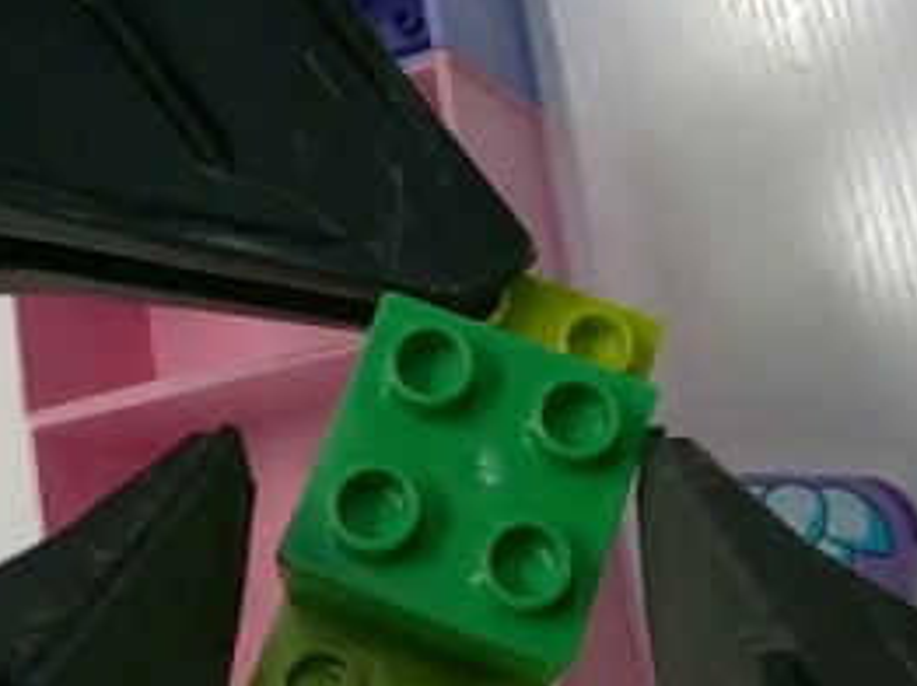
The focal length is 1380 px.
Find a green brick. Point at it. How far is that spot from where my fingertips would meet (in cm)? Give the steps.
Where the fingertips would meet: at (437, 469), depth ≈ 14.9 cm
Green brick: at (460, 509), depth ≈ 13.8 cm
Forward = object depth − fingertip depth = 13.8 − 14.9 = -1.1 cm
Right of the fingertips ≈ 0.3 cm
Down from the fingertips ≈ 0.3 cm
Total distance = √(forward² + right² + down²) = √((-1.1)² + 0.3² + 0.3²) = 1.2 cm
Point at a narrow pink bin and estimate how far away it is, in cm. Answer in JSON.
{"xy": [141, 404], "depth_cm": 41.9}
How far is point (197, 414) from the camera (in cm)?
45.1
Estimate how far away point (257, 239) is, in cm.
15.8
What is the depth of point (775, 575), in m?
0.102
